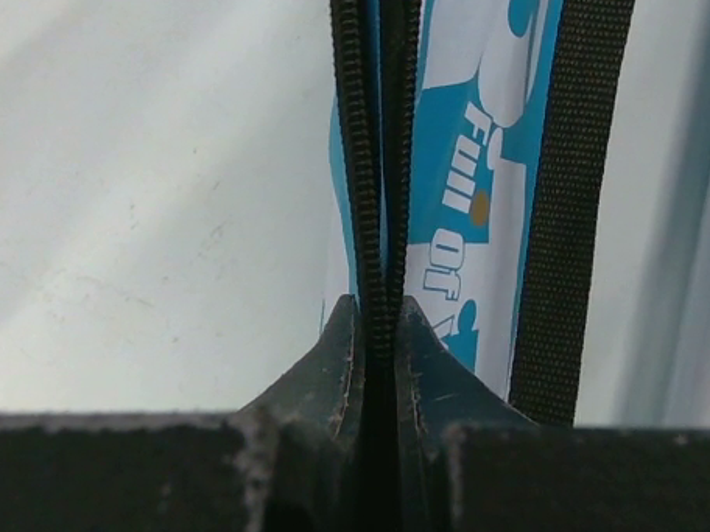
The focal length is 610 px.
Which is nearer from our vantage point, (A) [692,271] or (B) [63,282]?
(A) [692,271]

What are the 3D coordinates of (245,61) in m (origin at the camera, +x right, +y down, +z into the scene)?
(-0.051, -0.096, 0.283)

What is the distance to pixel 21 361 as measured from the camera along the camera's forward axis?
0.889ft

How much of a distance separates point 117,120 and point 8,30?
7.5 centimetres

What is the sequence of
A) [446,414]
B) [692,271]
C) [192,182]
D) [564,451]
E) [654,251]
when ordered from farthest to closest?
[192,182] → [654,251] → [692,271] → [446,414] → [564,451]

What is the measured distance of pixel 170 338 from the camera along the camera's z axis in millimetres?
267

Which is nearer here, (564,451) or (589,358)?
(564,451)

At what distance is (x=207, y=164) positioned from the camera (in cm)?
27.7

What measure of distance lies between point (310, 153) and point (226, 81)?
53mm

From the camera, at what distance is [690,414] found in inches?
8.22

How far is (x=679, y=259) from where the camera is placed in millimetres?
253

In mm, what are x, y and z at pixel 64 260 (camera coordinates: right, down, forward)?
(-129, -3, 276)

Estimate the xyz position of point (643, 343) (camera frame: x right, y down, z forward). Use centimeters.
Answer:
(12.1, 3.2, 25.0)

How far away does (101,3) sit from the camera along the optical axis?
11.55 inches

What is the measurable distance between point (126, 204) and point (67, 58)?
3.14 inches

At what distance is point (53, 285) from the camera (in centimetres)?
27.5

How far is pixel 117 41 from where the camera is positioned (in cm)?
29.0

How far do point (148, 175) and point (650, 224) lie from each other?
0.733 feet

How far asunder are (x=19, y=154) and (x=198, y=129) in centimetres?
8.4

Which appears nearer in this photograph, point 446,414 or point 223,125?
point 446,414

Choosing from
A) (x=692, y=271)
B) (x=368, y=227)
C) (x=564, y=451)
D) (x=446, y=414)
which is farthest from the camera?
(x=692, y=271)

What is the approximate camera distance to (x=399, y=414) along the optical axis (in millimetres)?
81

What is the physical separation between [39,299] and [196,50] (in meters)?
0.133
